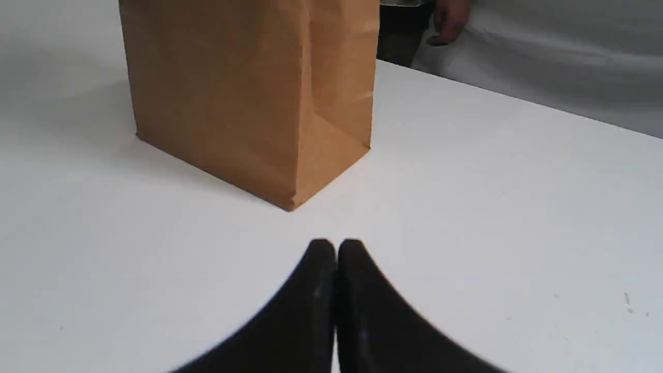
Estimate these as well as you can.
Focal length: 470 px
- depth to the point at (599, 179): 51.3 centimeters
- Euclidean the point at (442, 352)–the point at (477, 109): 59.6 centimeters
- the point at (477, 109) or the point at (442, 352) nearer camera: the point at (442, 352)
- the point at (572, 131) depth value: 59.9 centimeters
- depth of the point at (313, 287): 8.9 centimeters
- the point at (570, 189) depth value: 49.4 centimeters
- the point at (599, 179) ↔ the point at (570, 189) distance: 4.6 centimeters
